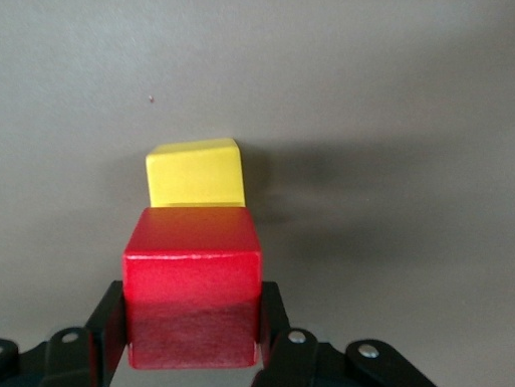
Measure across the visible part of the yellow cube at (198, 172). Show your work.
Physical size ~ 4.9 cm
Opposite edges: (147, 173), (242, 172)
Size in pixels = sqrt((242 - 147)**2 + (173 - 172)**2) = 95 px
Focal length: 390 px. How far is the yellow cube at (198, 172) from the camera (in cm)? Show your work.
Depth = focal length * physical size / size in pixels = 390 * 4.9 / 95 = 20.1 cm
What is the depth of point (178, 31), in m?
0.238
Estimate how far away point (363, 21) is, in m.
0.240
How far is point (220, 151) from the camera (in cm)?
19.8
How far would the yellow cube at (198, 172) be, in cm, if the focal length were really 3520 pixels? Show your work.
Depth = focal length * physical size / size in pixels = 3520 * 4.9 / 95 = 181.6 cm
